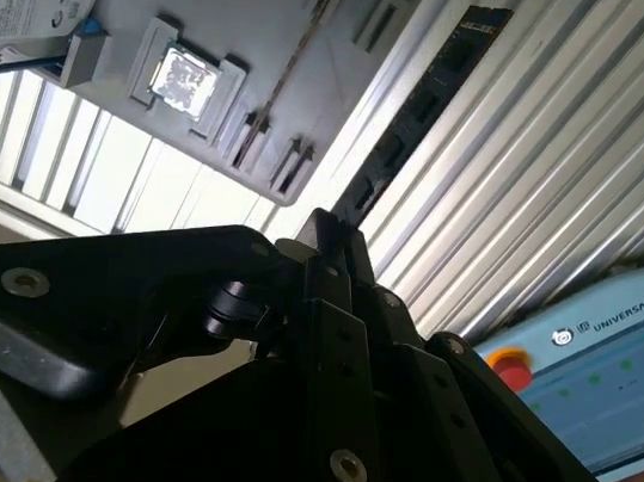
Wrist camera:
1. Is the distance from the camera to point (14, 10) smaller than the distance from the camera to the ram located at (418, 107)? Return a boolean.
false
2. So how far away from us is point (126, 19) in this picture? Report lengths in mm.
296 millimeters
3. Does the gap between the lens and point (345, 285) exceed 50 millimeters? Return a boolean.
true
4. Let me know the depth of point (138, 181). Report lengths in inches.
13.9 inches
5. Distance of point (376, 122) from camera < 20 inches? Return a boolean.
true
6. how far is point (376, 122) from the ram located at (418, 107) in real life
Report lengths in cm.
19.9 centimeters
